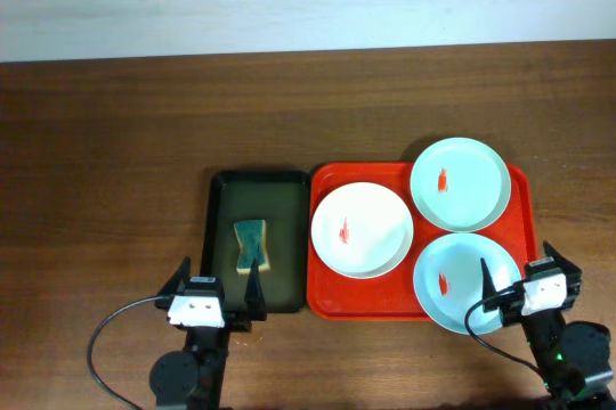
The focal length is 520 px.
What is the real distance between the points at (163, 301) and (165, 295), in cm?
0.8
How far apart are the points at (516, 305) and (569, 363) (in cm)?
12.0
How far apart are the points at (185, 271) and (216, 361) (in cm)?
15.2
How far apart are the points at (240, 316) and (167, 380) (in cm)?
12.9
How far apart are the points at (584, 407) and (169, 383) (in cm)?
49.9
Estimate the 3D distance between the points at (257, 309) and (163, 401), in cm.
17.4
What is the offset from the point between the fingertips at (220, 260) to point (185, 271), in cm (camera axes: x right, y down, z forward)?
-5.0, 1.6, -0.4
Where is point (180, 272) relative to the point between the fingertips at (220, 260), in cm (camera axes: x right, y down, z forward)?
-4.9, 1.5, -2.8
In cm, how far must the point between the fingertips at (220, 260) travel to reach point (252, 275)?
6.4
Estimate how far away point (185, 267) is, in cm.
75.0
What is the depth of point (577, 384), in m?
0.613
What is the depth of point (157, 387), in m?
0.584
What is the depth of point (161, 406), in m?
0.575
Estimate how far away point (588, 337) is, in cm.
61.4
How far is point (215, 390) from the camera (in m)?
0.662
